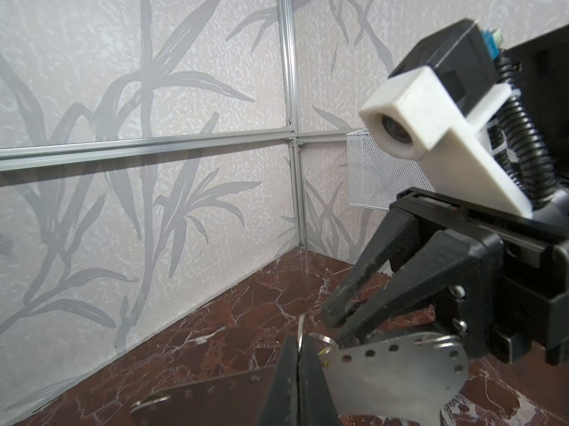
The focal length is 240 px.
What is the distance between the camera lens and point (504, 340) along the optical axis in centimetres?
11.0

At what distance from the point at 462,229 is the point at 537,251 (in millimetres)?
28

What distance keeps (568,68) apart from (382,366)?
17.1cm

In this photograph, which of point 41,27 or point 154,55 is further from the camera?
point 154,55

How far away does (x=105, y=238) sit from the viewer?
0.513 metres

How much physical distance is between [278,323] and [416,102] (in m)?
0.536

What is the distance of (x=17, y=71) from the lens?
0.402 metres

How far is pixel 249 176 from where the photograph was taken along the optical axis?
749 millimetres

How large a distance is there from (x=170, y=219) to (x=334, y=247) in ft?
1.775

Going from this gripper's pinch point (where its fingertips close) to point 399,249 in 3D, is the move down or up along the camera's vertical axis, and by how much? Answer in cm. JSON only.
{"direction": "up", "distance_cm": 3.0}

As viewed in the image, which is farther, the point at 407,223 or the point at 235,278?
the point at 235,278

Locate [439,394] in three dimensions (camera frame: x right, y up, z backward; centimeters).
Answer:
(8.6, -9.4, -12.7)

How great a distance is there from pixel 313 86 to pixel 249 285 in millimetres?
603

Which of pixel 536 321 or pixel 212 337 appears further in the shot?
pixel 212 337

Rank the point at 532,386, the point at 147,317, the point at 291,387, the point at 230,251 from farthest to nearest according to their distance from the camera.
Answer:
the point at 230,251 > the point at 147,317 > the point at 532,386 > the point at 291,387

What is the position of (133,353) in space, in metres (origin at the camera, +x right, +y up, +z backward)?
(-0.312, -0.273, -0.522)

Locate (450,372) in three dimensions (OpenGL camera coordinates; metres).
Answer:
(0.089, -0.080, -0.122)

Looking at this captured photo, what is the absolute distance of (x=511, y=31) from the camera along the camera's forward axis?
0.427 metres

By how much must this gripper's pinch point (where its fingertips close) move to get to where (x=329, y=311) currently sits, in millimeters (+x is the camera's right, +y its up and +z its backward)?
(21, -3, -45)

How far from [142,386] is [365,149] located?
686mm

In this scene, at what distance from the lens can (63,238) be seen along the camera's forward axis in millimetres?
467

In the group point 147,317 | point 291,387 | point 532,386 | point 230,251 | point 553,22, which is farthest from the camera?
point 230,251

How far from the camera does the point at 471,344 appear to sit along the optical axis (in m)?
0.119

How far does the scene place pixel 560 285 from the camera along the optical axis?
0.090 m

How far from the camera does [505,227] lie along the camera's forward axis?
0.110 m

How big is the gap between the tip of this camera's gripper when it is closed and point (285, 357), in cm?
1.6

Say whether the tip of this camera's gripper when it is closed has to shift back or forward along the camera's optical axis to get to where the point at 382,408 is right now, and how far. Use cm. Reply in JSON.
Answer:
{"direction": "forward", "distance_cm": 3.6}
